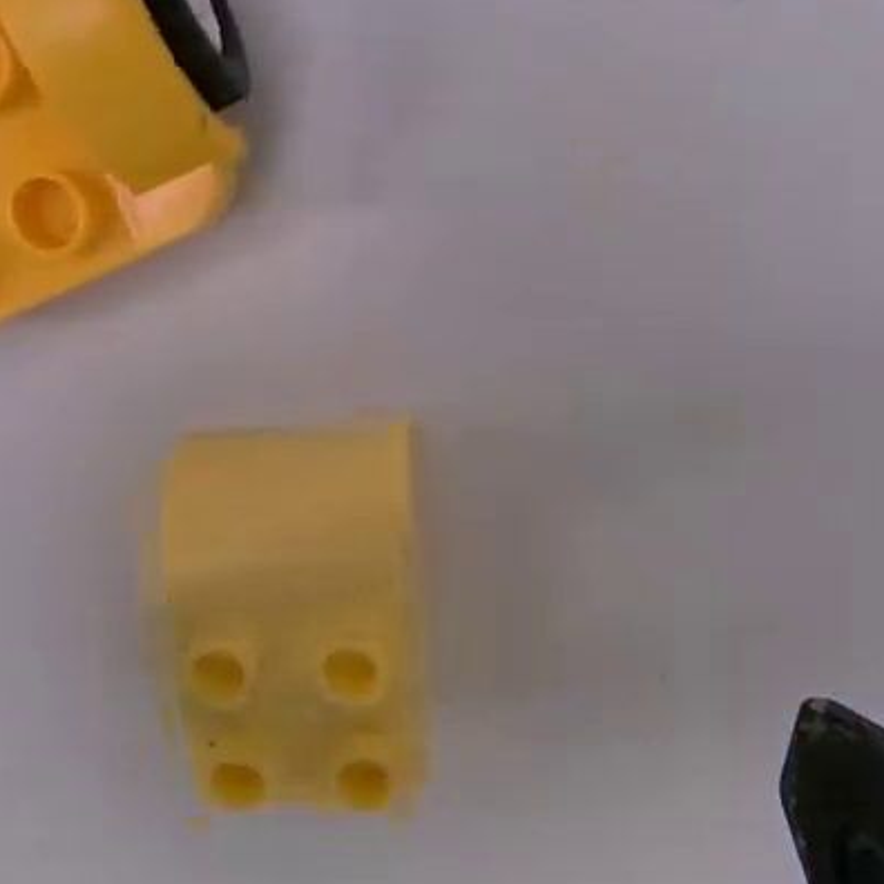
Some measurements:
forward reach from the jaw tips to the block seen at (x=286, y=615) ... 14 millimetres
